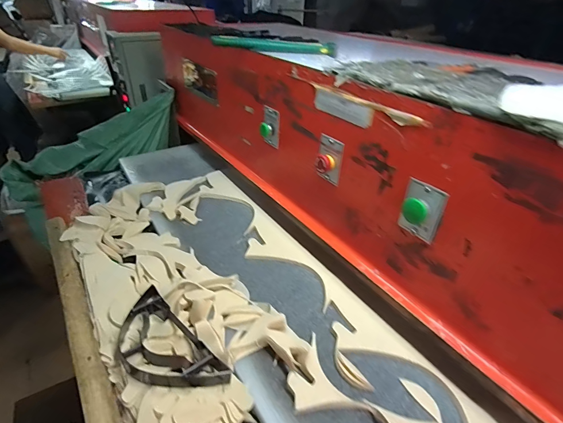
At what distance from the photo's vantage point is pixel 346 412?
49.7 cm

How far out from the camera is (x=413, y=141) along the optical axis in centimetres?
47.7

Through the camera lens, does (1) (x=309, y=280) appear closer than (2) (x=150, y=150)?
Yes

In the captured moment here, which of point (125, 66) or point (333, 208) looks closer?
point (333, 208)

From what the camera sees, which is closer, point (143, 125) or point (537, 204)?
point (537, 204)

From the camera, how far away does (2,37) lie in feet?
6.667

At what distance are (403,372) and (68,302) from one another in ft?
2.073

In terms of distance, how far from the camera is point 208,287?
676mm

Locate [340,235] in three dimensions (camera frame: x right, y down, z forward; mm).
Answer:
(129, 52, 696)

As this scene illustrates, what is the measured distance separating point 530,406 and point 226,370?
436mm

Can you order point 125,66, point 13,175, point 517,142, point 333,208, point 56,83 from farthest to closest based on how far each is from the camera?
1. point 56,83
2. point 125,66
3. point 13,175
4. point 333,208
5. point 517,142

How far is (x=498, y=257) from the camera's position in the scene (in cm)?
42.5

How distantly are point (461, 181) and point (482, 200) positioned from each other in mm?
36

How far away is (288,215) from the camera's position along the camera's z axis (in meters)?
0.812

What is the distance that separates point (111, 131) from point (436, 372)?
4.297 ft

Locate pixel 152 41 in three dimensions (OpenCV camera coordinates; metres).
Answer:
(-0.583, -0.771, 1.453)

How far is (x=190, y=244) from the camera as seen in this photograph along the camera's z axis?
2.645 feet

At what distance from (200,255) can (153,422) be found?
36.8cm

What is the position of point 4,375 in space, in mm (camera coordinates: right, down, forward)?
(-1289, 761, 1497)

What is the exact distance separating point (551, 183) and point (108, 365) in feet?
2.233

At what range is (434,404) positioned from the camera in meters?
0.507

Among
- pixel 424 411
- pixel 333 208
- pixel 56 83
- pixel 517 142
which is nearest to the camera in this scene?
pixel 517 142

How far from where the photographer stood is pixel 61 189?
1.041 meters
